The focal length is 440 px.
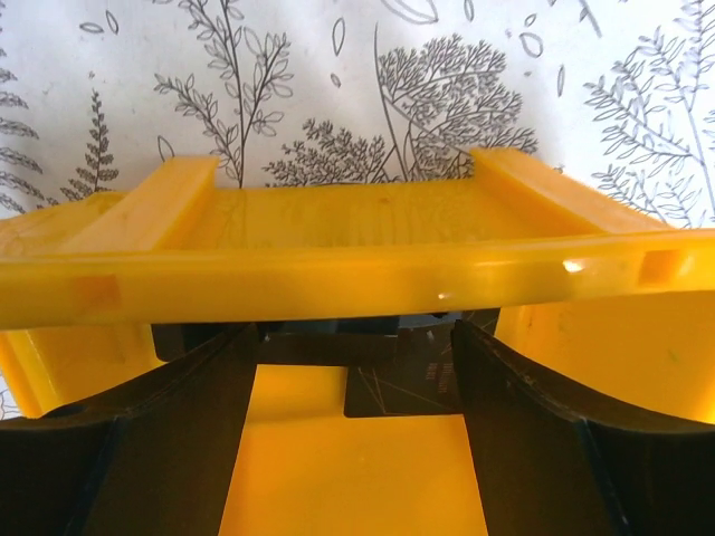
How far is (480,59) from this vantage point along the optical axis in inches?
5.03

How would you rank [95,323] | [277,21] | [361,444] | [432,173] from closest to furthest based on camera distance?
[95,323], [277,21], [432,173], [361,444]

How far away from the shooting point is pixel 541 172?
111mm

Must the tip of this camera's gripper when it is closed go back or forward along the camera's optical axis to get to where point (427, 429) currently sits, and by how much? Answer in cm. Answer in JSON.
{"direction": "forward", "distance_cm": 2.8}

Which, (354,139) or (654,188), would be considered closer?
(354,139)

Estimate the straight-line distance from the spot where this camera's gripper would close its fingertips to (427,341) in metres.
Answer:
0.030

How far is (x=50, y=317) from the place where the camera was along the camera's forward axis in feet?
0.204

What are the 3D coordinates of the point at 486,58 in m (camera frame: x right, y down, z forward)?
(0.038, -0.063, 0.128)

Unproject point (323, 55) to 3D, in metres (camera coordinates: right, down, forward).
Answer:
(-0.010, -0.061, 0.122)

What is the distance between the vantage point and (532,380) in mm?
93

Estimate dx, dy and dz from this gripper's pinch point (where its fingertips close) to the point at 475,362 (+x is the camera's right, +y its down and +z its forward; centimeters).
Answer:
(3.5, 0.6, -2.5)

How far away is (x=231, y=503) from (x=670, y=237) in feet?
0.491

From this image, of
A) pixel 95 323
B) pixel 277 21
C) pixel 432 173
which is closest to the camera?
pixel 95 323

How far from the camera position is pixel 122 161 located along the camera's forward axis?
12.7cm

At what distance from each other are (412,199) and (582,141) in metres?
0.067

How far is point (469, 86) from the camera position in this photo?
0.131 meters

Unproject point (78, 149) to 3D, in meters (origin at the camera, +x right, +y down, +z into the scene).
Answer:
(-0.080, -0.035, 0.124)

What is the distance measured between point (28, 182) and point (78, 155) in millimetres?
17

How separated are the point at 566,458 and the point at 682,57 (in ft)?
0.444

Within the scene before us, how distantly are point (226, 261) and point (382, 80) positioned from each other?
8.8 cm

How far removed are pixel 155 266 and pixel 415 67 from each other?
9.8 cm

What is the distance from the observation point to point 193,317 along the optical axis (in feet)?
0.214

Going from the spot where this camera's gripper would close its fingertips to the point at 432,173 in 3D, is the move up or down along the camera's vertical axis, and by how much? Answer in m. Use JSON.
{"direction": "up", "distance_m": 0.052}

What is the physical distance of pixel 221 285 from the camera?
0.064m

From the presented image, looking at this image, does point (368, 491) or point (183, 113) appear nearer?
point (183, 113)

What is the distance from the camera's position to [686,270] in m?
0.074

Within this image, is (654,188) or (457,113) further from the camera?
(654,188)
